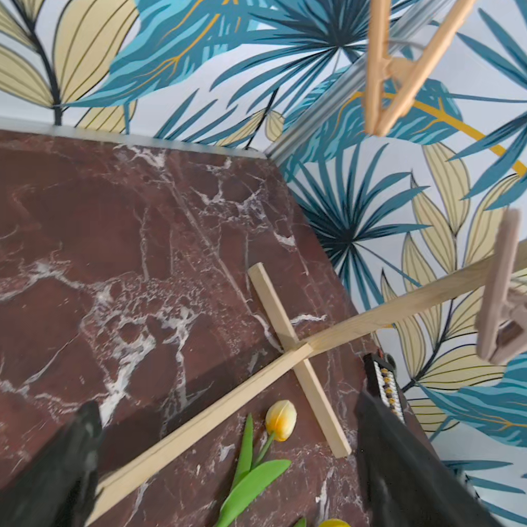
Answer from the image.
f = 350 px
Is the gripper to the left of the yellow-orange tulip at (281, 419) in the image? yes
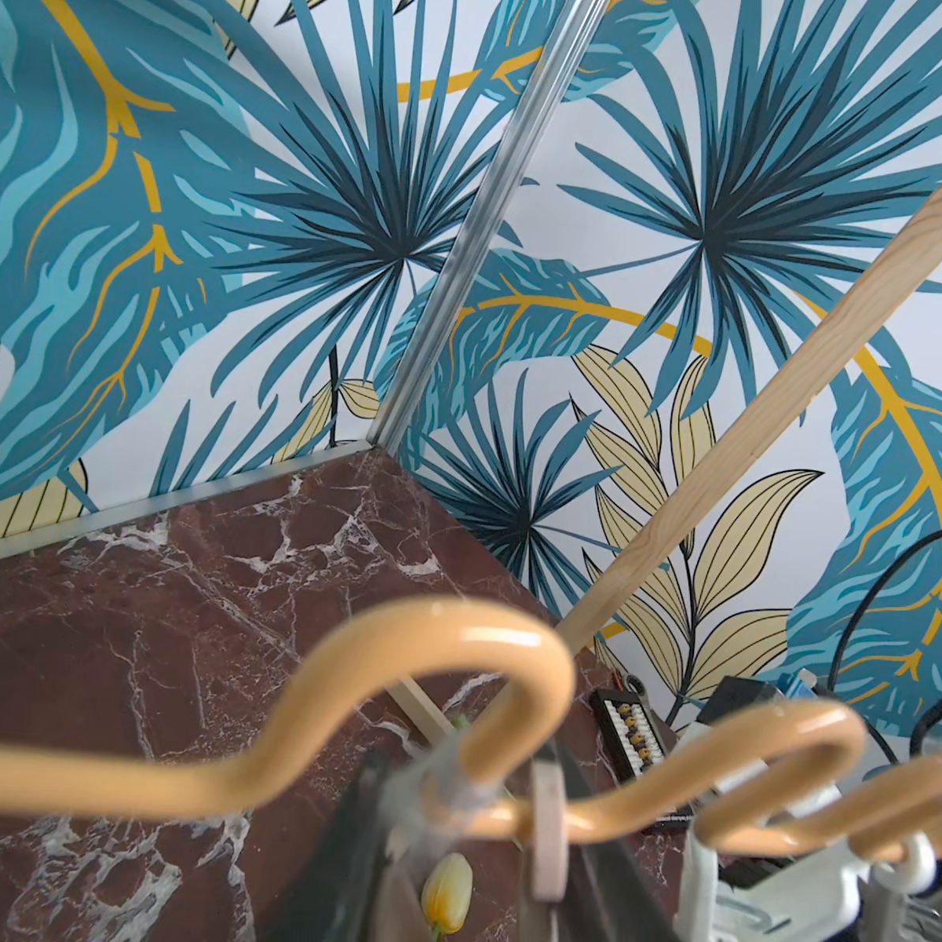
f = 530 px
Is the gripper to the left of the clothespin at (549, 831) in the image? yes
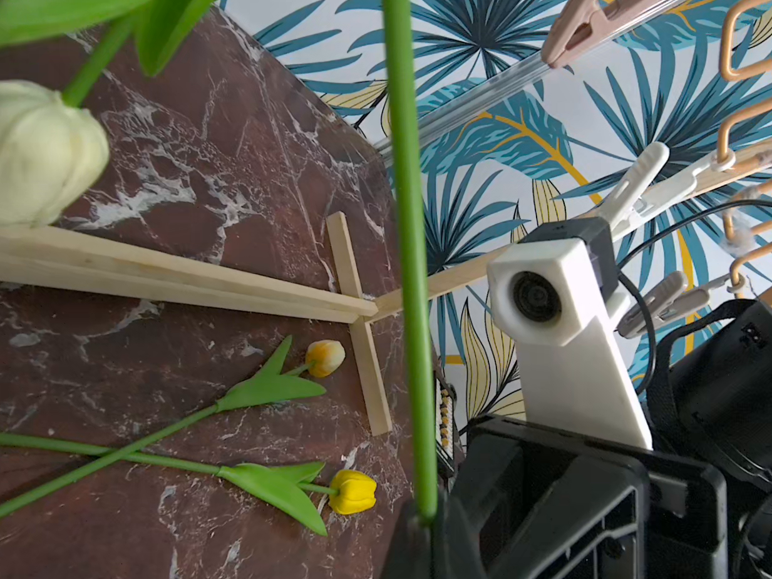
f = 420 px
Is the gripper to the left of the yellow-orange tulip at (324, 358) in the image? no
